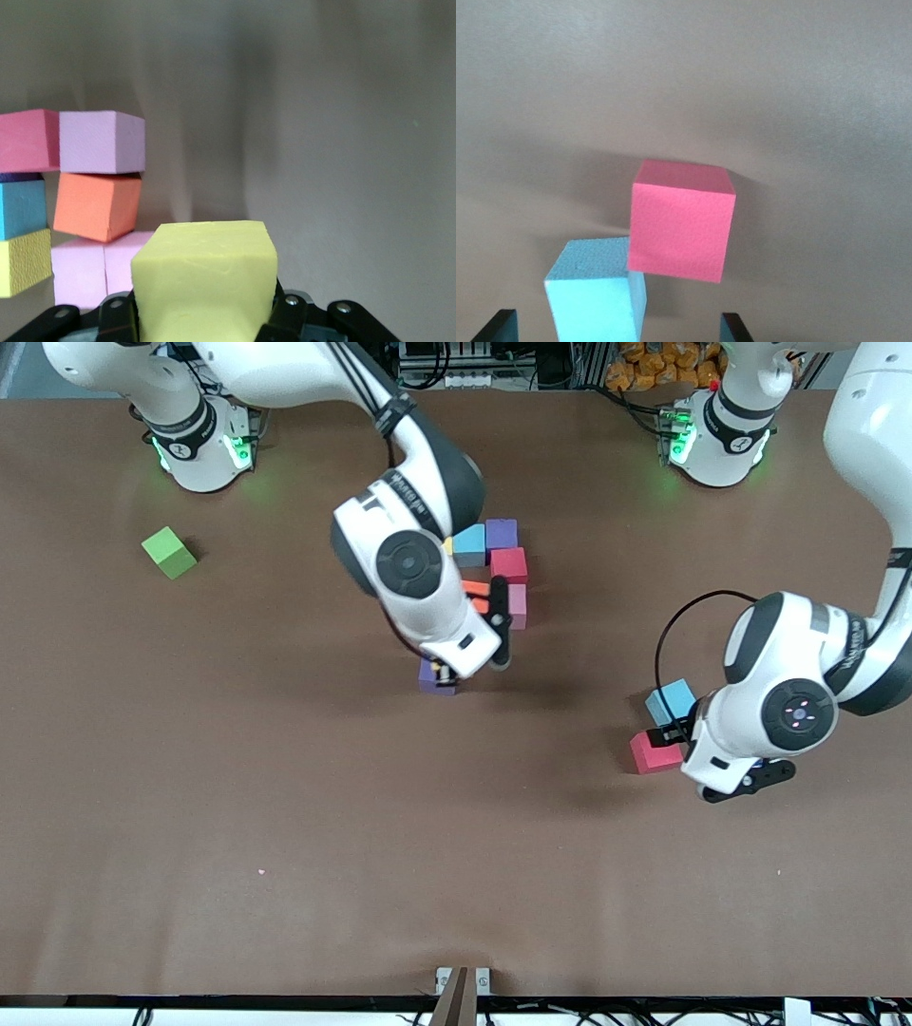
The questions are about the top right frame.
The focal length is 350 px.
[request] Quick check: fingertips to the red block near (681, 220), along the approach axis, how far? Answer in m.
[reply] 0.047 m.
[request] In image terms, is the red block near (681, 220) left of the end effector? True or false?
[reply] False.
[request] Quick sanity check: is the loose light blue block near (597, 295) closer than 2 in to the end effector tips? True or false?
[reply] False.
